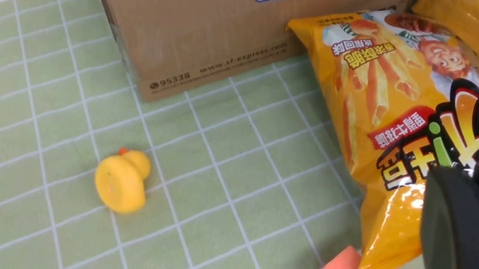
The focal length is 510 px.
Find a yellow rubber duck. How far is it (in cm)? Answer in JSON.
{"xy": [122, 173], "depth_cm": 41.5}
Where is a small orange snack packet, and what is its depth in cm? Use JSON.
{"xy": [411, 109], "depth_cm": 39.6}
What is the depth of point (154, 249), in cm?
41.5
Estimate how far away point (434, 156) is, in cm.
37.7
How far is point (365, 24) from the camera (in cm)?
46.1
